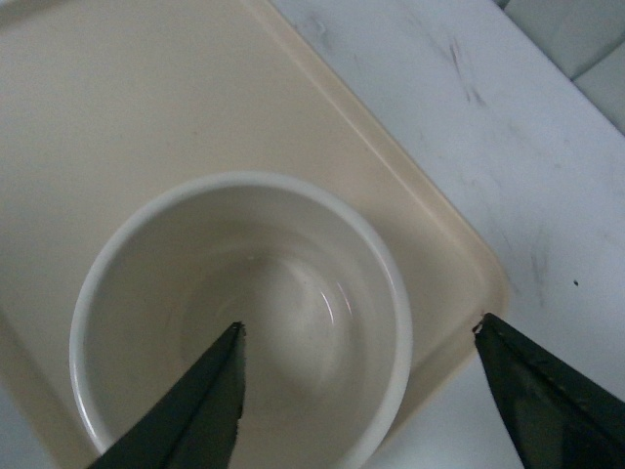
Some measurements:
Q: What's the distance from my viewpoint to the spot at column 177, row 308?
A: approximately 17.6 cm
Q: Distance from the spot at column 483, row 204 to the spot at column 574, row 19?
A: approximately 12.4 cm
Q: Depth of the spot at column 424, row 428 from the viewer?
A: approximately 19.2 cm
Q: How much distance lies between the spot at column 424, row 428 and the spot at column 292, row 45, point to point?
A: approximately 22.8 cm
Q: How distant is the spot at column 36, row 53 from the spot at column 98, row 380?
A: approximately 20.8 cm
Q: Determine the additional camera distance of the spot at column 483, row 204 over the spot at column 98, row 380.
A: approximately 12.2 cm
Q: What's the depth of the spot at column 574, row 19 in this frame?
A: approximately 23.1 cm
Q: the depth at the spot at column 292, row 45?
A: approximately 23.7 cm
